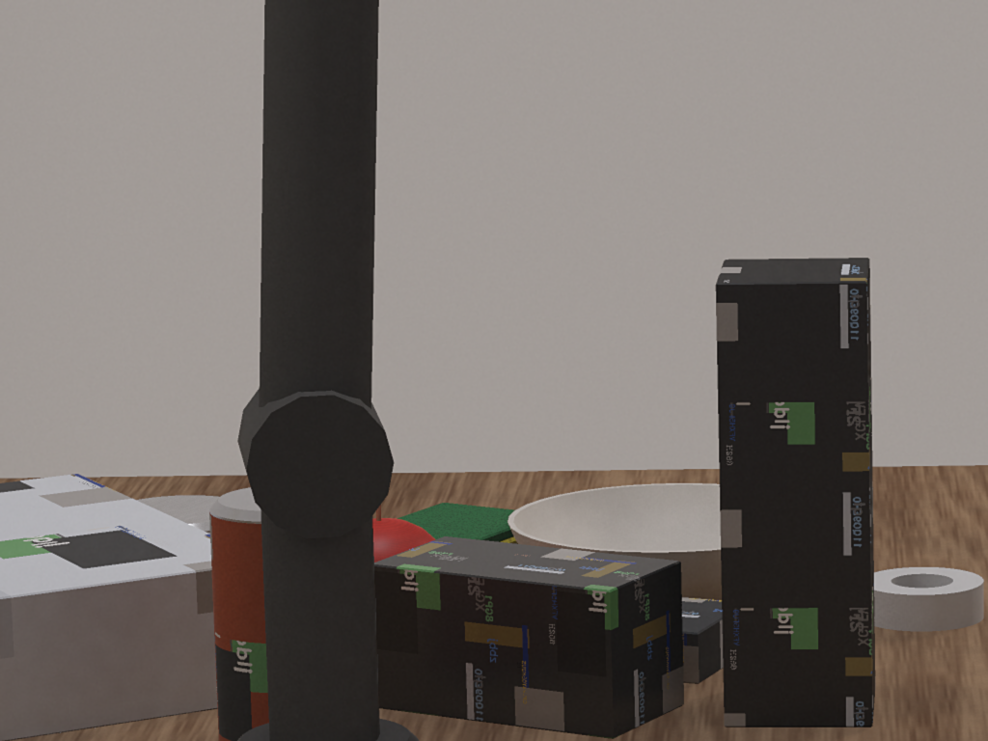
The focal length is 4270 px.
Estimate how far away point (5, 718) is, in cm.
200.1
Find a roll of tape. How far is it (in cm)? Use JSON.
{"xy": [927, 599], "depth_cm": 216.0}
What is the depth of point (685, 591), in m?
2.18
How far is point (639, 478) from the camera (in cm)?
255.9
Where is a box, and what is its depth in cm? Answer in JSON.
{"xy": [796, 492], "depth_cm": 196.7}
